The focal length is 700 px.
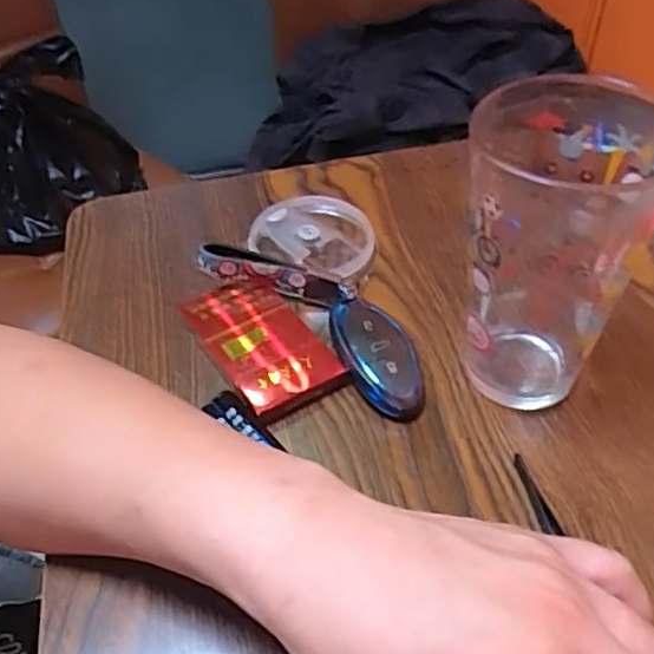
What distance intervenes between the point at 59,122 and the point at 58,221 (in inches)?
5.42

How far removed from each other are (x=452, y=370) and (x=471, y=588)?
0.627 feet

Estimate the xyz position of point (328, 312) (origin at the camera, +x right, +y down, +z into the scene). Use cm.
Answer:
(0.1, -0.8, 42.3)

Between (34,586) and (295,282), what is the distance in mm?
387

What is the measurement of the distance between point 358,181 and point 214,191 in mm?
108

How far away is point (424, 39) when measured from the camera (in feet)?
3.93

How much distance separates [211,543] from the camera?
0.24m

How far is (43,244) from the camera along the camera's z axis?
38.70 inches

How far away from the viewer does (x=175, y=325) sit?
0.43m

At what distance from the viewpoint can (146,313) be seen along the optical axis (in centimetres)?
43.9

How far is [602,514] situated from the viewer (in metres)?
0.33

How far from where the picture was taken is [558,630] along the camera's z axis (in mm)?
209

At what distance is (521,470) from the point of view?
34.5cm

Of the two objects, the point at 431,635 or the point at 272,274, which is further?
the point at 272,274

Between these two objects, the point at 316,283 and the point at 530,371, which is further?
the point at 316,283

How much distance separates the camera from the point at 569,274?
0.38 metres

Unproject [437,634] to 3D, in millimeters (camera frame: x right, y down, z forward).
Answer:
(34, 94, 210)

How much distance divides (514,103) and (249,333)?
18.1 centimetres

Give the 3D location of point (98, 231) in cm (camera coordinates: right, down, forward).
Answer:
(-16.3, -6.7, 50.0)

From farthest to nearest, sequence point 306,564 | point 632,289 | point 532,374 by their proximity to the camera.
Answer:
point 632,289 > point 532,374 > point 306,564

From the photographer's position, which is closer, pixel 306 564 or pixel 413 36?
pixel 306 564

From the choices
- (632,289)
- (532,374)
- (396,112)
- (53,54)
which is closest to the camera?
(532,374)

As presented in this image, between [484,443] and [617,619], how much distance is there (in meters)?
0.14
